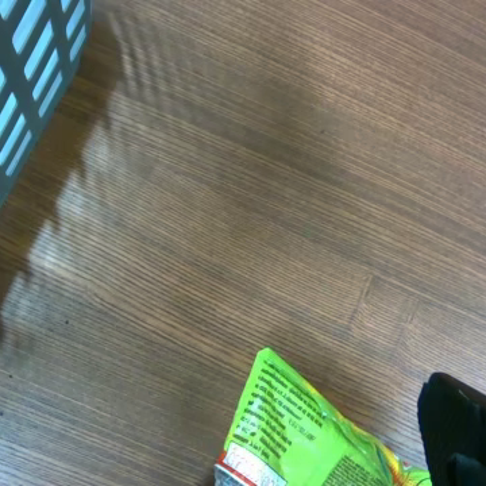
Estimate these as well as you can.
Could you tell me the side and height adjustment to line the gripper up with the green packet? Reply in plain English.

Pointing the fingers straight at the green packet calls for a shift of 0.052 m to the right and 0.141 m down.

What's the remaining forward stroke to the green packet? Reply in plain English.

Moving straight along its axis, the tool tip reaches the level of the green packet after 0.104 m.

